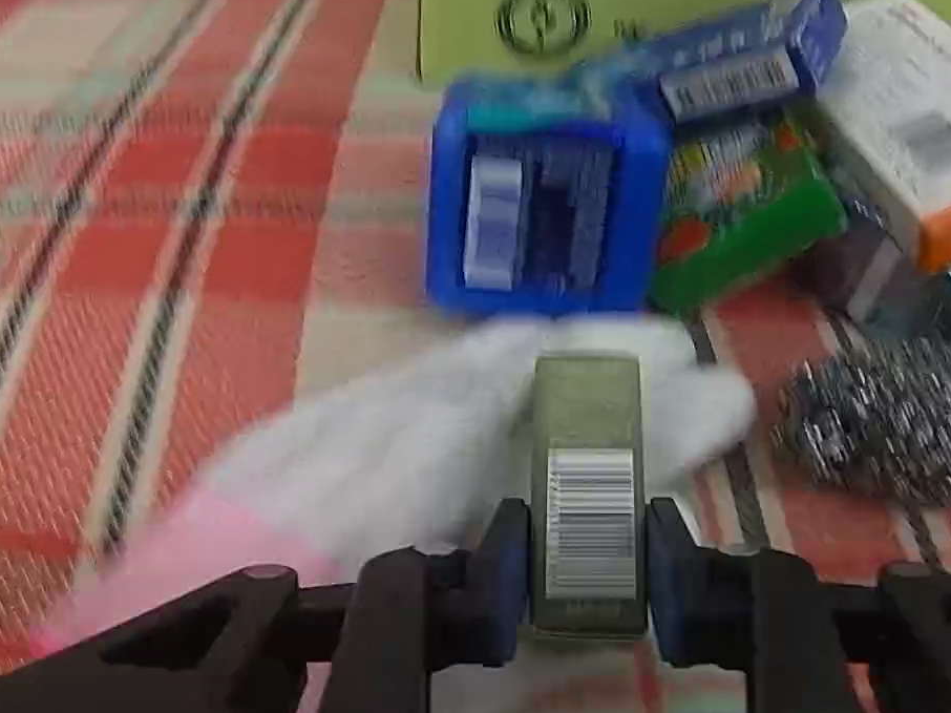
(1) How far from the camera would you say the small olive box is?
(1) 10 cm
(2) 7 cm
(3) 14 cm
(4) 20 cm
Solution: 3
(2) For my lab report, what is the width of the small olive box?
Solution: 2 cm
